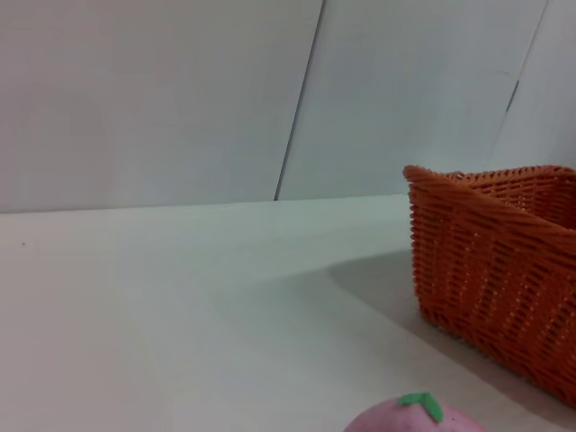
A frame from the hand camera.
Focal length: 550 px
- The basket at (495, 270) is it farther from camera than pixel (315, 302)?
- No.
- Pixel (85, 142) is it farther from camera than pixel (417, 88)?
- No.
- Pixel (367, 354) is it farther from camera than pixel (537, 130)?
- No.
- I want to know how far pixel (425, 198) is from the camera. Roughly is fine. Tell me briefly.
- The camera sees pixel (425, 198) at a depth of 345mm.
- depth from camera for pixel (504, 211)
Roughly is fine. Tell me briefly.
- Pixel (504, 211) lies at roughly 303mm from the camera.
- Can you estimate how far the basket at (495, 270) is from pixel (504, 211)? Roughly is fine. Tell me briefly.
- Straight-line distance, pixel (504, 211) to the basket at (495, 270): 38mm.
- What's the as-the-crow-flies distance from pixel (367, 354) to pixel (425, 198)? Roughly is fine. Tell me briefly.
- The vector from pixel (367, 354) to pixel (425, 198) has a length of 103mm.
